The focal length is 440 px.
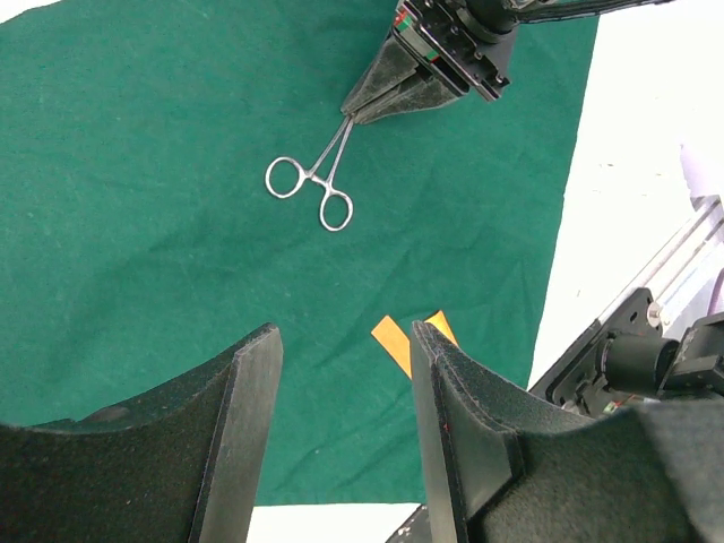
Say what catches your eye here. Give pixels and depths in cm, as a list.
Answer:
- clamp (328,186): 30.9 cm

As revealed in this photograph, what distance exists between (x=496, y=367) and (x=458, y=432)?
337 mm

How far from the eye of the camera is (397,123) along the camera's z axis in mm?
337

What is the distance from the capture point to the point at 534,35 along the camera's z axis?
41.0 cm

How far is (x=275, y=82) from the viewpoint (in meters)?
0.288

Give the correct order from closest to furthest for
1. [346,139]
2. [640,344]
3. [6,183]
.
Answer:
[6,183] < [346,139] < [640,344]

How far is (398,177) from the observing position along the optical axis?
0.338 meters

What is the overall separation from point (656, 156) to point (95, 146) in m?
0.583

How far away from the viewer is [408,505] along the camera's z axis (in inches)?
13.90

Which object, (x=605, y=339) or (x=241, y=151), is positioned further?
(x=605, y=339)

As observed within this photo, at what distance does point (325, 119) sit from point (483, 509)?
0.286 meters

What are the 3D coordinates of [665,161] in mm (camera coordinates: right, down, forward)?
(370, -144, 542)

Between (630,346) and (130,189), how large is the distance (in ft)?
1.517

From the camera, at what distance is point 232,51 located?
27.4cm

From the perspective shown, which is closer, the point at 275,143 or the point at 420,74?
the point at 420,74

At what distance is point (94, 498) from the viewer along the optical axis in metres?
0.051

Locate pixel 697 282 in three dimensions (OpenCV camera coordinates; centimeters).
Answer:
(44.0, 0.6, 58.3)

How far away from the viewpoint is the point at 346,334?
31.8 centimetres
